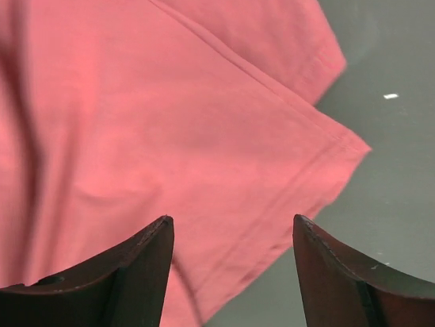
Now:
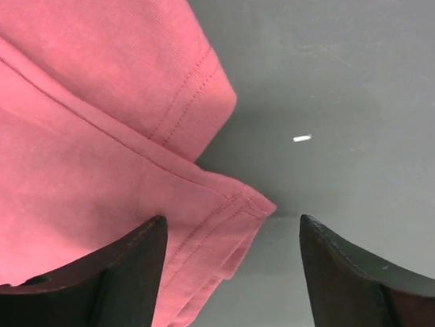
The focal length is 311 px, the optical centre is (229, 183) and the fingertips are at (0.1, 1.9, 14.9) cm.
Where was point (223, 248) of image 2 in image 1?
[328, 178]
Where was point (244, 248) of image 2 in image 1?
[342, 181]
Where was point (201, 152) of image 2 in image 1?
[319, 99]
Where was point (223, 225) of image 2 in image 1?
[329, 160]
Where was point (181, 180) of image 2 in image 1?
[304, 119]
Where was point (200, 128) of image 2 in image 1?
[319, 80]
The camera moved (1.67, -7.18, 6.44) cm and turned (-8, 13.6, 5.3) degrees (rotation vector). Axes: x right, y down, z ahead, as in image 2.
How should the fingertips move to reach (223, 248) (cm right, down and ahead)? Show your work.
In image 1: (328, 178)
Lens distortion: small
Corrected for the turn = (328, 178) rotated by (8, -13.6, -5.3) degrees = (249, 130)
Shift in y = 130 - 248 = -118 px
Pixels from centre = 130 - 183 = -53 px
Depth = (focal length * move down - pixels from centre * move ahead) / shift = (311 * (-7.18) - (-53) * 6.44) / (-118) = (-2232.98 - (-341.32)) / (-118) = -1891.66 / (-118) = 16.0 cm
Right of the camera = (x - centre x) * depth / focal length = (223 - 229) * 16.0 / 311 = -0.3 cm
Down from the camera = (y - centre y) * depth / focal length = (248 - 183) * 16.0 / 311 = 3.3 cm
Offset = (right, down, depth) - fingertips = (-0.3, 3.3, 16.0) - (0.1, 1.9, 14.9) = (-0.4, 1.4, 1.1) cm
Would the fingertips close on that exact spot? maybe
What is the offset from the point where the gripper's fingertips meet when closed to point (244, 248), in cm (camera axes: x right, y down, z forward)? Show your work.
In image 1: (342, 181)
Lens distortion: small
Corrected for the turn = (342, 181) rotated by (8, -13.6, -5.3) degrees = (262, 132)
Shift in y = 132 - 248 = -116 px
Pixels from centre = 132 - 183 = -51 px
Depth = (focal length * move down - pixels from centre * move ahead) / shift = (311 * (-7.18) - (-51) * 6.44) / (-116) = (-2232.98 - (-328.44)) / (-116) = -1904.54 / (-116) = 16.4 cm
Right of the camera = (x - centre x) * depth / focal length = (244 - 229) * 16.4 / 311 = 0.8 cm
Down from the camera = (y - centre y) * depth / focal length = (248 - 183) * 16.4 / 311 = 3.4 cm
Offset = (right, down, depth) - fingertips = (0.8, 3.4, 16.4) - (0.1, 1.9, 14.9) = (0.7, 1.5, 1.5) cm
Would the fingertips close on that exact spot? no
